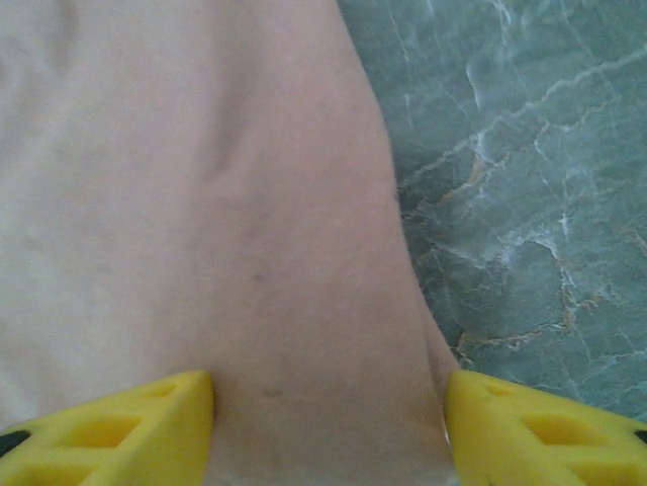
Input: Measure the pink t-shirt at pixel (202, 203) to the point at (531, 108), straight line.
1: 14.3 cm 2: 9.2 cm
Output: 2
Input: Estimate how far from the lens the pink t-shirt at pixel (202, 203) is.
1: 47.6 cm 2: 102.4 cm 3: 22.1 cm 4: 10.3 cm
Output: 4
Input: Depth reading at the point at (274, 455)?
1: 17.6 cm 2: 30.2 cm 3: 10.3 cm 4: 6.0 cm
Output: 3
Input: At what distance from the camera does the point at (425, 278) appear?
1: 6.0 cm 2: 11.7 cm
Output: 2
